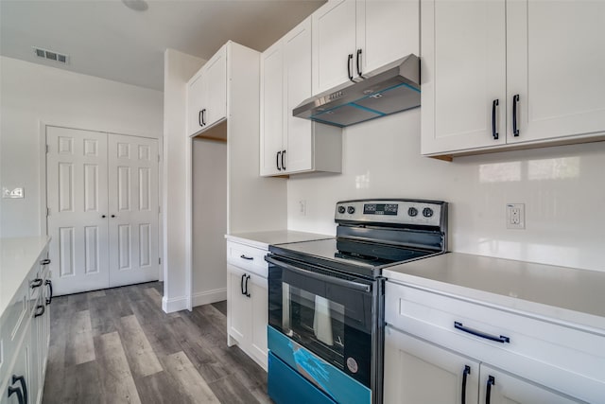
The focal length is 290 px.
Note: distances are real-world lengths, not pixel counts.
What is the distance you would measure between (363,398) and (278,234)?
132 cm

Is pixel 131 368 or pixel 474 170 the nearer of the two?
pixel 474 170

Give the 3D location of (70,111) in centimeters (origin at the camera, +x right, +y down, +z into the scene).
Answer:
(-295, -115, 364)

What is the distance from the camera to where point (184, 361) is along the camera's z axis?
7.00 ft

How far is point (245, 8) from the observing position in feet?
8.06

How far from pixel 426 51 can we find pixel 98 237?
4.33m

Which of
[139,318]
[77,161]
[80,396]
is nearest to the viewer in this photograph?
[80,396]

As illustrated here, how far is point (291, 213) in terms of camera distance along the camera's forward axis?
2582 mm

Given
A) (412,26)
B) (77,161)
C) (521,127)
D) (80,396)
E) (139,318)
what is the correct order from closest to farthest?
(521,127) < (412,26) < (80,396) < (139,318) < (77,161)

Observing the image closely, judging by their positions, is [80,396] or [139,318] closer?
[80,396]

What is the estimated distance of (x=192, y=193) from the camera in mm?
3219

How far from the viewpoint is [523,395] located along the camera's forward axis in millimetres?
824

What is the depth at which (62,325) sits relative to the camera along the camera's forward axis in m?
2.75

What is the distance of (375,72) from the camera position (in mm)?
1439

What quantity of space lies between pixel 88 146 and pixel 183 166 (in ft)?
5.27

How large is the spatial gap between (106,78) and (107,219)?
190 centimetres

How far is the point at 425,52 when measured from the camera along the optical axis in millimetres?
1367

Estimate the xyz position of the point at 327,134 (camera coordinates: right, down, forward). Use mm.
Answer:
(181, -485, 2070)

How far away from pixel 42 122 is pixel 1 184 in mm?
838

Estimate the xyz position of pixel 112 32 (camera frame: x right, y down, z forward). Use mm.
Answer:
(-1869, -1669, 2824)

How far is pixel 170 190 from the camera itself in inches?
124

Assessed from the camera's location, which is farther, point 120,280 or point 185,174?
point 120,280

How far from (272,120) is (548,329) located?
204cm
